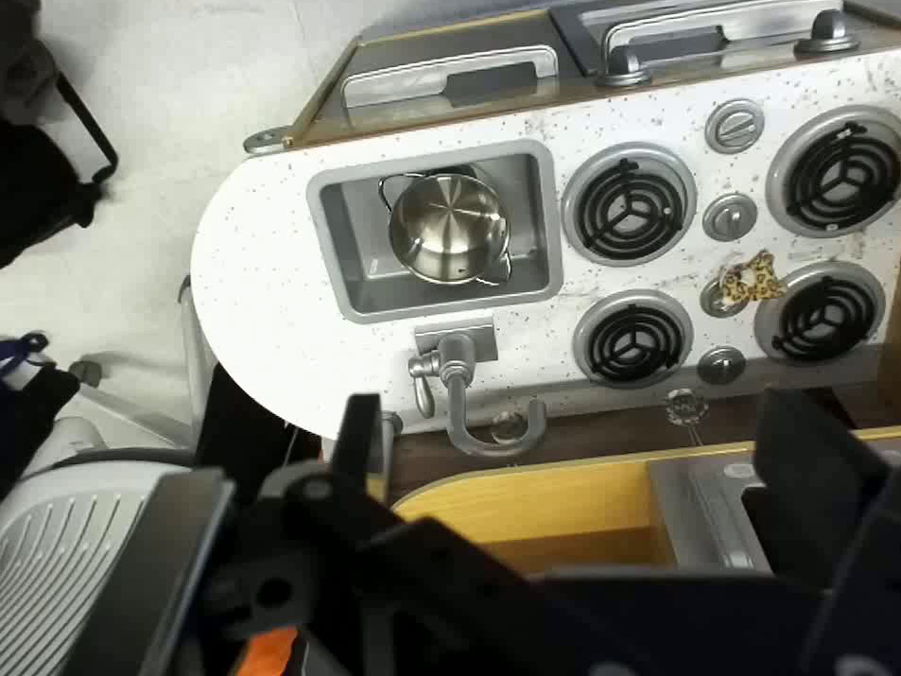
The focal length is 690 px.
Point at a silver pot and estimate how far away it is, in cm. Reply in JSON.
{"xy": [447, 233], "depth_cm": 75.2}
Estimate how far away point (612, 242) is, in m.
0.731
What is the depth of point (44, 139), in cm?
115.9
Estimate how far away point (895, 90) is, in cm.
63.2
